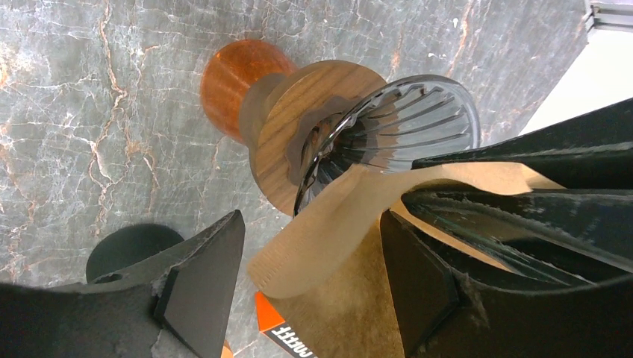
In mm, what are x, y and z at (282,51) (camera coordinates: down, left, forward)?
(-114, 29, 285)

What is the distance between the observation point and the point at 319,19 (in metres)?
0.30

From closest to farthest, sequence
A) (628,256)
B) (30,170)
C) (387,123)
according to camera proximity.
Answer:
(628,256), (387,123), (30,170)

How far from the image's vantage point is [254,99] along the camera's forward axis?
7.58 inches

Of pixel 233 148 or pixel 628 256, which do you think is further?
pixel 233 148

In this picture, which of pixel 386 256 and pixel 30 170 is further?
pixel 30 170

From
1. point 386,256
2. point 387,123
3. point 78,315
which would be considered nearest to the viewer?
point 78,315

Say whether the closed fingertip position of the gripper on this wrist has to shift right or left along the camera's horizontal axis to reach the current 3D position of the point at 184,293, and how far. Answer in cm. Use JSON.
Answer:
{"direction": "left", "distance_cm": 3.2}

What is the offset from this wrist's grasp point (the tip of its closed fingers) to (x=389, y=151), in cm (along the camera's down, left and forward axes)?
(-3.5, -4.8, 5.1)

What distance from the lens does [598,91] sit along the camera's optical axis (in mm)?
563

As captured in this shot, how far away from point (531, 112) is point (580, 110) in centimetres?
8.0

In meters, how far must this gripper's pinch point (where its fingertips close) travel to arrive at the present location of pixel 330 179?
0.06

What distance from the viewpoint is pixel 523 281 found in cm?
7.0

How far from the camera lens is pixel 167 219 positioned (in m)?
0.32

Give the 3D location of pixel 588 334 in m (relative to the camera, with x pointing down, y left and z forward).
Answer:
(0.020, -0.035, 0.041)

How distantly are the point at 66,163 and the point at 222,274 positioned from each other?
21.7cm

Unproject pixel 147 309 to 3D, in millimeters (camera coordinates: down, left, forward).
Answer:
(26, 34, 64)

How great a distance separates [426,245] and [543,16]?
21.37 inches

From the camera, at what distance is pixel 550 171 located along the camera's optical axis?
3.85 inches

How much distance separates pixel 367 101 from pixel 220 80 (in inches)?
6.85

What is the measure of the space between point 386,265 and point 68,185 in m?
0.26

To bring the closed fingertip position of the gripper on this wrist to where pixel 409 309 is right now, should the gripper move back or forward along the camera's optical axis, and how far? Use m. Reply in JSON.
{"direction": "back", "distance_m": 0.046}

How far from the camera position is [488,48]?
1.443ft

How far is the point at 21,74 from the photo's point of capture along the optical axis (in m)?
0.21

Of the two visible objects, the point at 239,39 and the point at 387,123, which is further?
the point at 239,39

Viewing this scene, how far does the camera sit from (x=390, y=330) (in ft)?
0.40
